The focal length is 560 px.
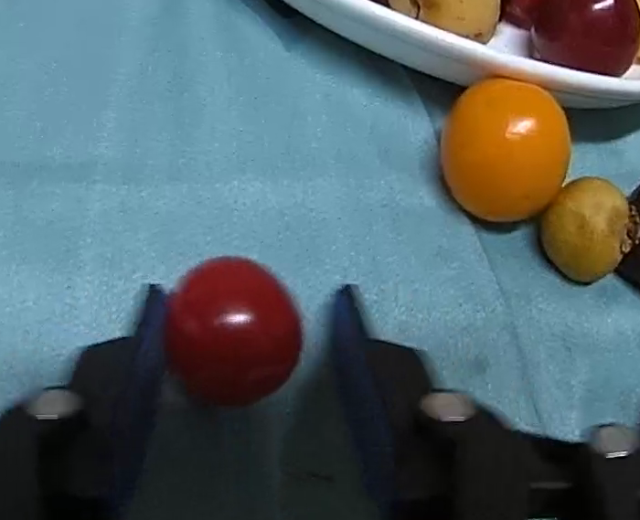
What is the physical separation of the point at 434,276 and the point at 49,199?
10.1 cm

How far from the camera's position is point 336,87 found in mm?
168

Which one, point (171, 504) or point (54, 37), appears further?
point (54, 37)

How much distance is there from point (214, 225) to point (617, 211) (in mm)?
109

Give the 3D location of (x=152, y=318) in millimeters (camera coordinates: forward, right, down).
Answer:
(110, -33, 12)

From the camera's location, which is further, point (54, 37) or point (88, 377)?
point (54, 37)

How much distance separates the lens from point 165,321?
111 mm

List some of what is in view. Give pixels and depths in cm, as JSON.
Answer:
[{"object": "small yellow fruit", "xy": [585, 227], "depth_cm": 14.0}, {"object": "small red fruit", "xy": [232, 341], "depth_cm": 10.6}]

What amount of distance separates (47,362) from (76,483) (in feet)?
0.180

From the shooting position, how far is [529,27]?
193 millimetres

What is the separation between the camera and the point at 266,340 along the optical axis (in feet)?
0.353

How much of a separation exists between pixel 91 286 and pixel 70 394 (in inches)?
1.84

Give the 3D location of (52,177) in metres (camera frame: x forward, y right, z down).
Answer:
(0.136, -0.071, -0.020)

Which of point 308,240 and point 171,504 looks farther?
point 308,240

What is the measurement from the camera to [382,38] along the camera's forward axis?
0.152 meters

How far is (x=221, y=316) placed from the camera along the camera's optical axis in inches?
4.20

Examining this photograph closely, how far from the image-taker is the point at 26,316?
117mm

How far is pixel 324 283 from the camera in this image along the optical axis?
0.450 feet
